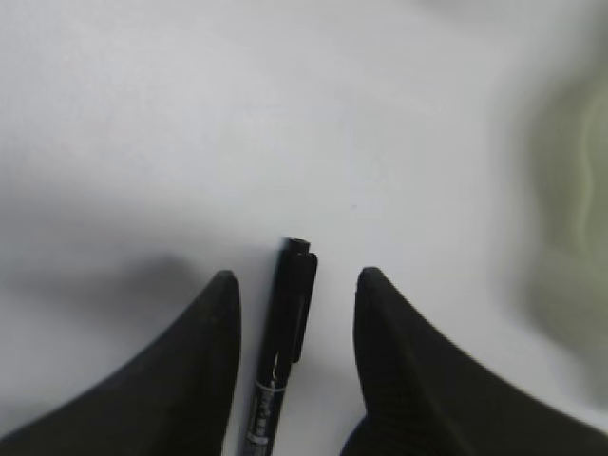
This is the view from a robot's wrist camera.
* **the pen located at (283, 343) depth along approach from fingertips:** 2.2 centimeters
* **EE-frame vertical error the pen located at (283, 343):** 3.0 centimeters down
